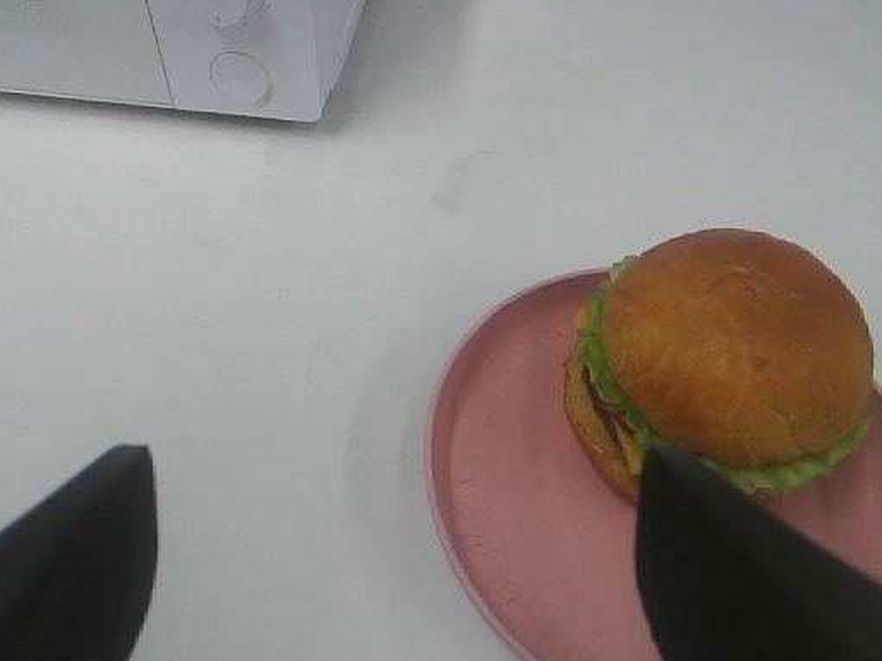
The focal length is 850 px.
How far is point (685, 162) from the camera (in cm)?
52.1
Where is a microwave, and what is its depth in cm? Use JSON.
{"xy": [191, 6], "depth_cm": 45.4}
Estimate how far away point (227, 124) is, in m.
0.55
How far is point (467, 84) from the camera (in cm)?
57.3
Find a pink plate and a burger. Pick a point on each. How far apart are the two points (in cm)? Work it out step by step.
Pink plate: at (534, 529), depth ≈ 36.3 cm
Burger: at (726, 347), depth ≈ 30.9 cm
Difference in the image plane ≈ 10.1 cm
Depth difference = 36.3 − 30.9 = 5.4 cm
Distance = √(difference in the image plane² + depth difference²) = √(10.1² + 5.4²) = 11.5 cm
